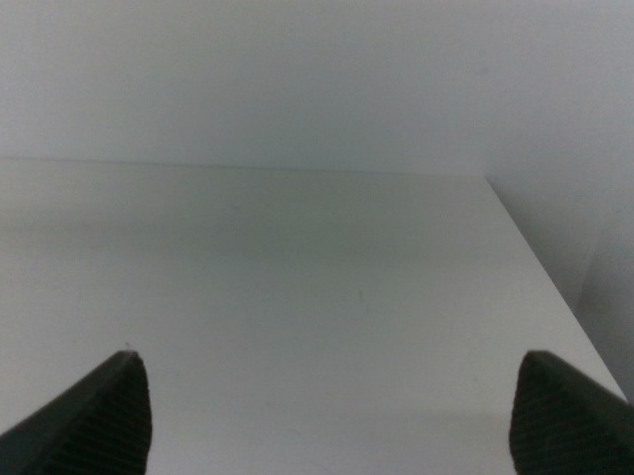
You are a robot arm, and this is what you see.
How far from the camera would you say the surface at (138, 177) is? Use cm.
Roughly 61.3 centimetres.

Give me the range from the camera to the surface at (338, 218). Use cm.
Its depth is about 55.8 centimetres.

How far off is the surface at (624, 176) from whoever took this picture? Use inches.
About 25.9 inches from the camera.

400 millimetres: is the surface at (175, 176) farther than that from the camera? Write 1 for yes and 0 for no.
1

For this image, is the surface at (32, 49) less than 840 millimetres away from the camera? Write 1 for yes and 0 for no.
1

